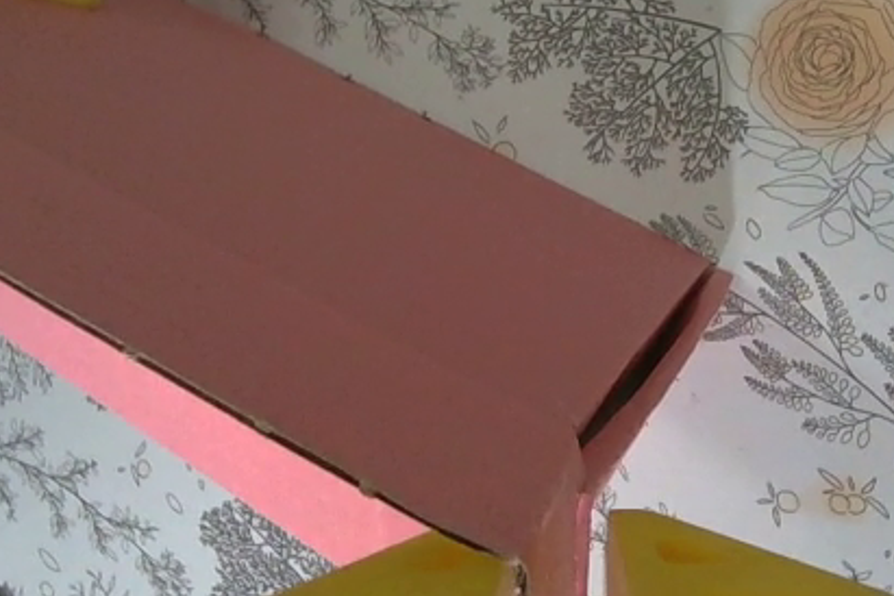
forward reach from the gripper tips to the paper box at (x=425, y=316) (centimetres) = 3.6
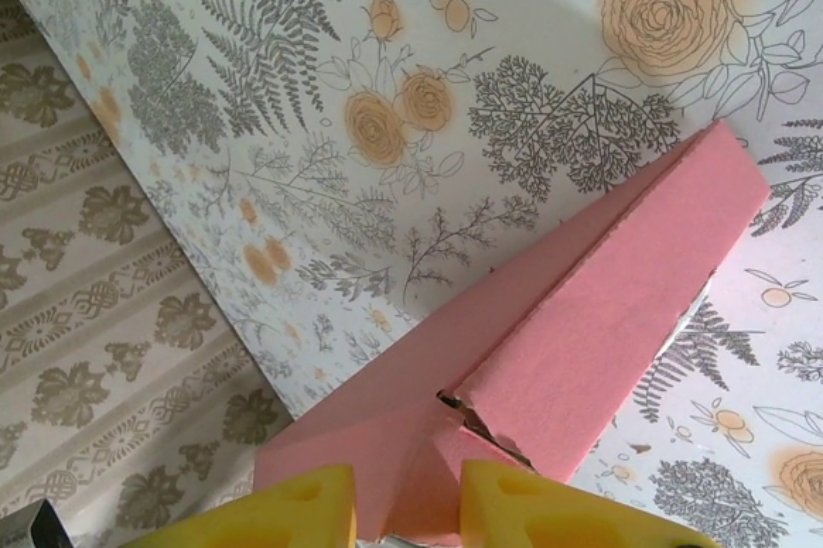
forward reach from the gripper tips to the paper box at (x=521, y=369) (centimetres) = 2.5
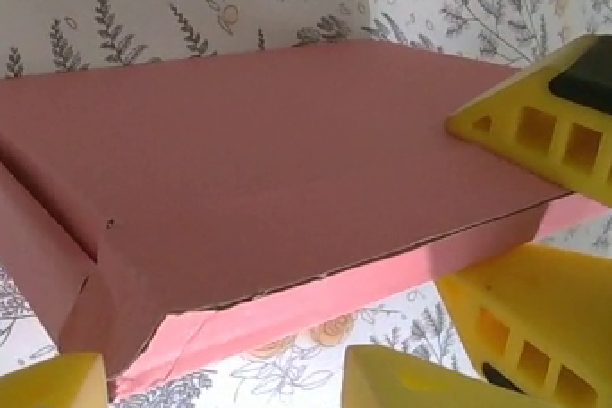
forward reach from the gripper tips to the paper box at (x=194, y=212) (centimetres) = 4.8
